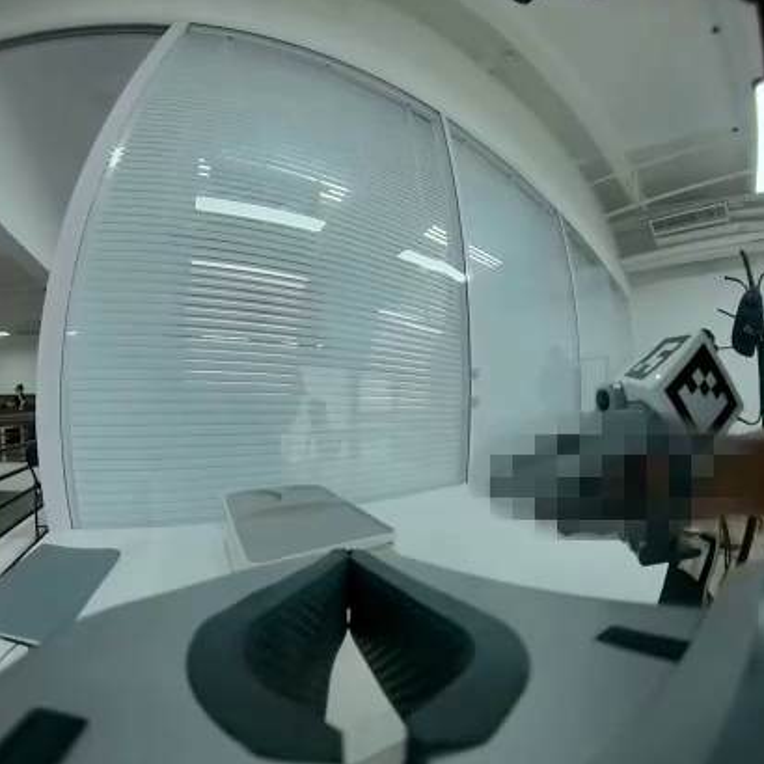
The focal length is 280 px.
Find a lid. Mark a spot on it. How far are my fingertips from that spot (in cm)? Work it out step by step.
Where the fingertips would meet: at (361, 539), depth ~ 11.0 cm
Lid: at (302, 522), depth ~ 38.2 cm
Forward = object depth - fingertip depth = 38.2 - 11.0 = 27.2 cm
Right of the fingertips ~ -6.4 cm
Down from the fingertips ~ 10.7 cm
Total distance = sqrt(forward**2 + right**2 + down**2) = sqrt(27.2**2 + (-6.4)**2 + 10.7**2) = 29.9 cm
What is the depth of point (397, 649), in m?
0.073
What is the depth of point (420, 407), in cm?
76.6
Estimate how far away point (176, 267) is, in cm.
48.7
